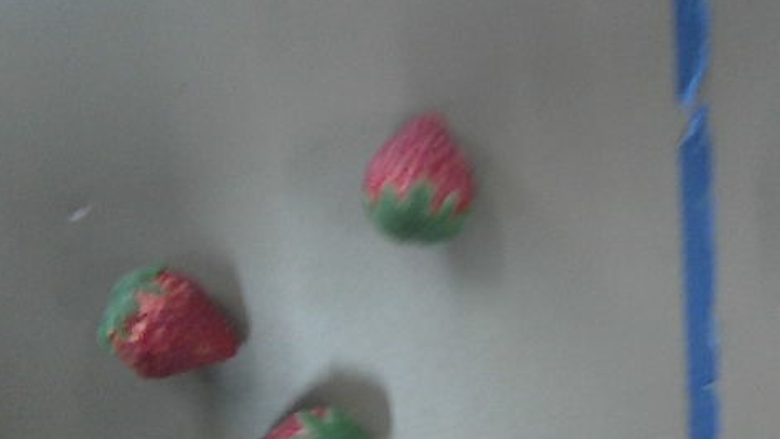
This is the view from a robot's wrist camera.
[INFO] the strawberry at 164,327 breadth: 36 mm
[INFO] the strawberry at 164,327 depth: 216 mm
